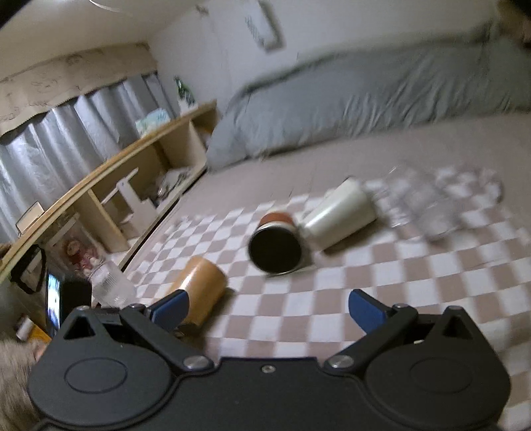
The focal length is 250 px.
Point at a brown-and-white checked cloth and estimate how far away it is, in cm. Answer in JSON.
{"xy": [480, 268], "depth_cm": 22.8}
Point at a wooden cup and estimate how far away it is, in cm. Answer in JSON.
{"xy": [201, 278], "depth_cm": 34.6}
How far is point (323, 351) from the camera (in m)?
0.251
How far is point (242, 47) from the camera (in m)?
1.130
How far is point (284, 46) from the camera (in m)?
1.092
